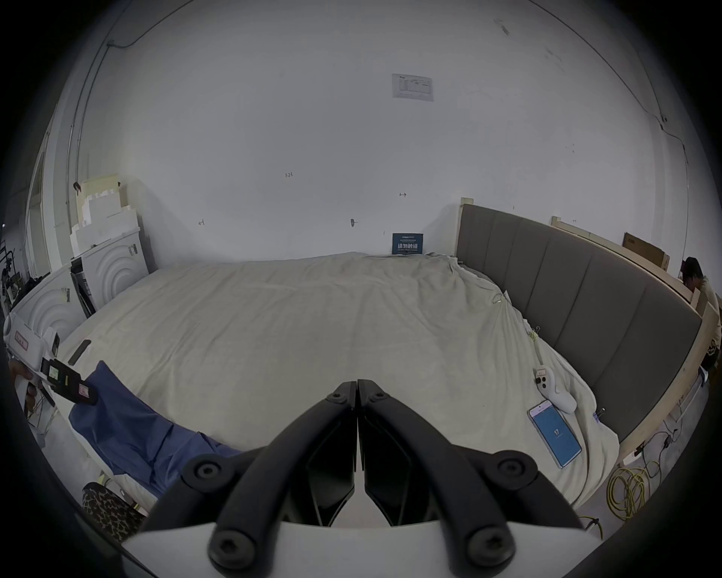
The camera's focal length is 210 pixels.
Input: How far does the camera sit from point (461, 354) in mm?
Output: 454 mm or so.
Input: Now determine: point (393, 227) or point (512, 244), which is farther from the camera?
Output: Point (393, 227) is further away.
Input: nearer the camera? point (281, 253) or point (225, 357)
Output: It looks like point (225, 357) is nearer.
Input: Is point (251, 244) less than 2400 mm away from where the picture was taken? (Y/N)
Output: Y
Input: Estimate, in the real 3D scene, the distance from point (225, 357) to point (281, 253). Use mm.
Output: It comes to 849 mm.
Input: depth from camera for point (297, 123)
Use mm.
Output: About 874 mm.
